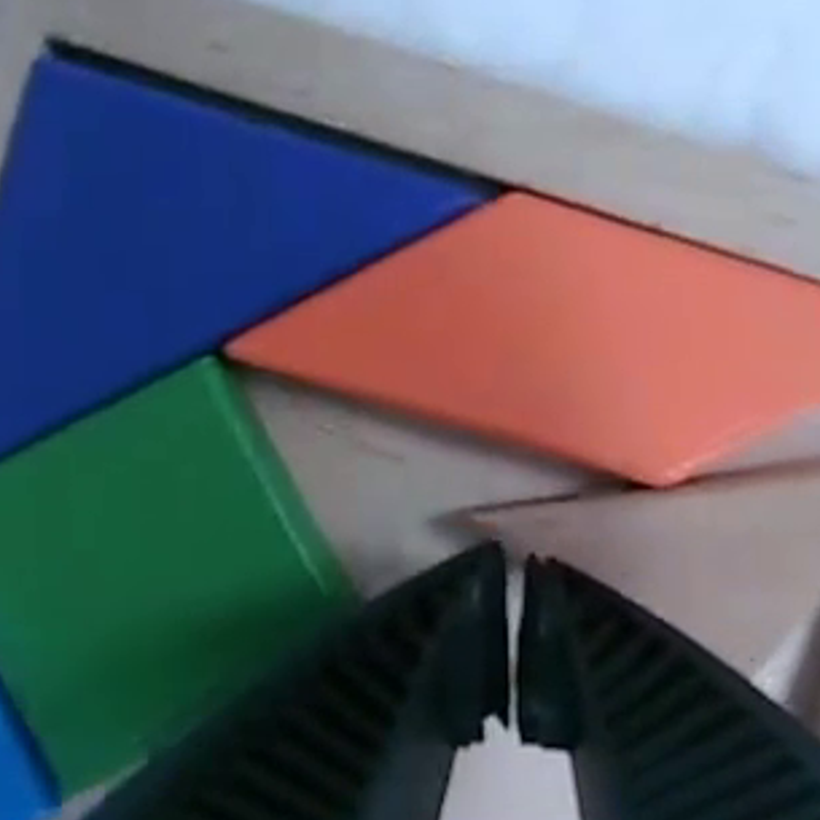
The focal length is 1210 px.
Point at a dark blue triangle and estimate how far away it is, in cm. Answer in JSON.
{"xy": [168, 216], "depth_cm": 12.6}
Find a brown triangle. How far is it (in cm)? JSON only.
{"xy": [735, 557], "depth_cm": 13.3}
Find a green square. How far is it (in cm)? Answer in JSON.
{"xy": [138, 563], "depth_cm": 12.8}
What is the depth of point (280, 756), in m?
0.094
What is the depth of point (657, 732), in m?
0.098
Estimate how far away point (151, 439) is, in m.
0.127
